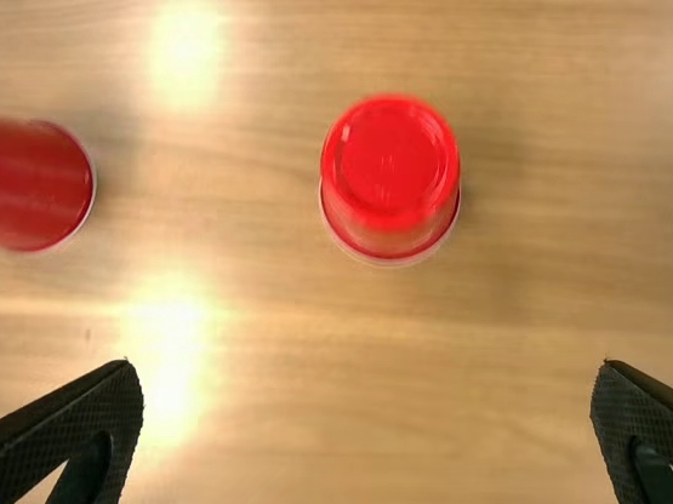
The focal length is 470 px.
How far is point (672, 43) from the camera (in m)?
0.325
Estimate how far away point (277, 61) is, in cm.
33.7
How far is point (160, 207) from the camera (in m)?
0.333
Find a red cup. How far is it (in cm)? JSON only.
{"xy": [39, 176], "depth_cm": 29.1}
